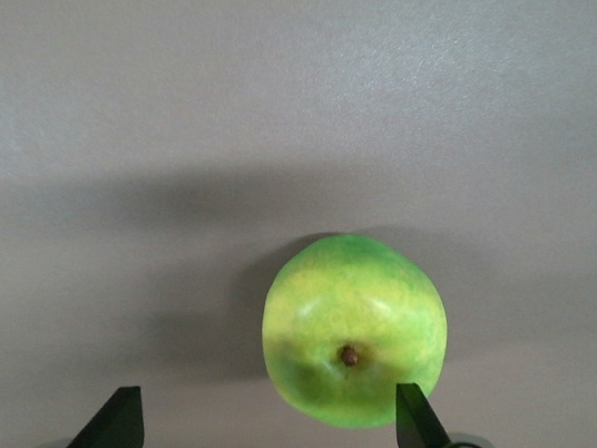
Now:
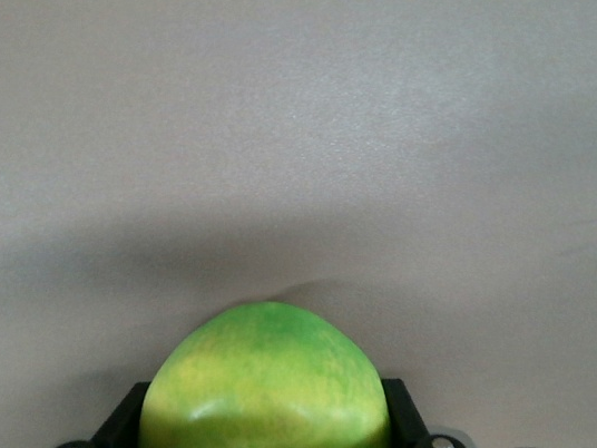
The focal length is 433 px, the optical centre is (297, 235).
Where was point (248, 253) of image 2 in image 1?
[363, 187]
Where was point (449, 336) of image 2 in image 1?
[510, 273]
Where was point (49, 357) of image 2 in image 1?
[196, 249]
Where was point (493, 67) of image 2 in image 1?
[590, 57]
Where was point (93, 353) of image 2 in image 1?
[230, 250]
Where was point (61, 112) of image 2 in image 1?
[232, 56]
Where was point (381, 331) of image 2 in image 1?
[457, 262]
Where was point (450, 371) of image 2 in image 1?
[506, 301]
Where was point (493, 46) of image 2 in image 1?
[594, 39]
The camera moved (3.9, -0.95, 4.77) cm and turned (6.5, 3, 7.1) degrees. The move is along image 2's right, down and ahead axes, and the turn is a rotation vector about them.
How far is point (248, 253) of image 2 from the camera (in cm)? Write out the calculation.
Match in image 1: (363, 187)
Lens distortion: small
With the camera's turn undone = (363, 187) rotated by (-6.5, -3, -7.1) degrees = (336, 230)
Shift in x = 336 - 248 = 88 px
Pixels from centre = 336 - 297 = 39 px
Depth = (focal length · move right - pixels from centre · move ahead) / shift = (433 · 3.9 - 39 · 4.77) / 88 = (1688.7 - 186.03) / 88 = 1502.67 / 88 = 17.1 cm
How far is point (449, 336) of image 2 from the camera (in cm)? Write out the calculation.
Match in image 1: (510, 273)
Lens distortion: small
With the camera's turn undone = (510, 273) rotated by (-6.5, -3, -7.1) degrees = (491, 296)
Shift in x = 491 - 449 = 42 px
Pixels from centre = 491 - 297 = 194 px
Depth = (focal length · move right - pixels from centre · move ahead) / shift = (433 · 3.9 - 194 · 4.77) / 42 = (1688.7 - 925.38) / 42 = 763.32 / 42 = 18.2 cm
